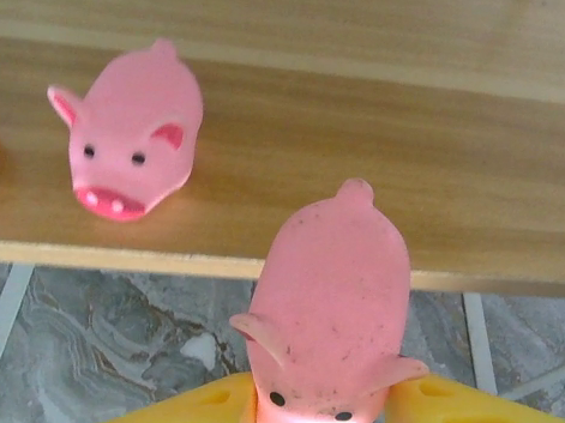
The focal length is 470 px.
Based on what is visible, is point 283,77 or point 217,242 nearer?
point 217,242

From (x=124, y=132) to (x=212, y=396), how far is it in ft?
0.217

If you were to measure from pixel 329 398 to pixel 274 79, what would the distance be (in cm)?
12.0

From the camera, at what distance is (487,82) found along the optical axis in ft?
0.582

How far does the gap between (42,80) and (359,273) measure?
12.8cm

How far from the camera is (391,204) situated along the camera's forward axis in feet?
0.461

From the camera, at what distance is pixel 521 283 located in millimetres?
132

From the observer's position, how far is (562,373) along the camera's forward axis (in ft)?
0.650

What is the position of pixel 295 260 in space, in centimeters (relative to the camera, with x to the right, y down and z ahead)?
(0.3, 0.9, 8.6)

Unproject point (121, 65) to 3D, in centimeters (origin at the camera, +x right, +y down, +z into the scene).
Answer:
(-4.3, -3.9, 12.9)

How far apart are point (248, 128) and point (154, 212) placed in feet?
0.137

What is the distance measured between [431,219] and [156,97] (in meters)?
0.085

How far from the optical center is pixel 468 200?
0.472 ft

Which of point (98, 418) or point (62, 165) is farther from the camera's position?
point (98, 418)

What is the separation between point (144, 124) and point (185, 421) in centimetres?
7.1

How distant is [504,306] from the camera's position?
30.1 cm

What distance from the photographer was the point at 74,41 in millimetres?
168

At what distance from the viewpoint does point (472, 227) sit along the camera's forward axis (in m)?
0.138

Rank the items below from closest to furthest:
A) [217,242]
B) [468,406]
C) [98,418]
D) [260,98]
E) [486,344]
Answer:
[468,406] → [217,242] → [260,98] → [98,418] → [486,344]

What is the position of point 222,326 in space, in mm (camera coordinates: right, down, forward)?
(-35, 69, 281)

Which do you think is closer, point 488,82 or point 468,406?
point 468,406

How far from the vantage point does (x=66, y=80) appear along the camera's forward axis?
0.516 feet

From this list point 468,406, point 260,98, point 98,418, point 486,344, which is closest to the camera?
point 468,406
